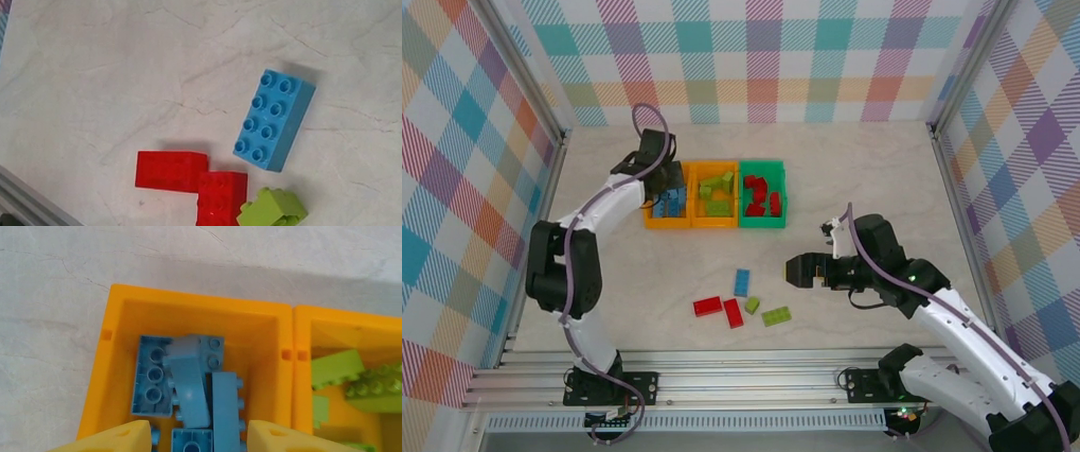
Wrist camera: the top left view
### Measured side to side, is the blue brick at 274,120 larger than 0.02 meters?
Yes.

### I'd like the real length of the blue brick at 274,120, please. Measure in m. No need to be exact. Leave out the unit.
0.06

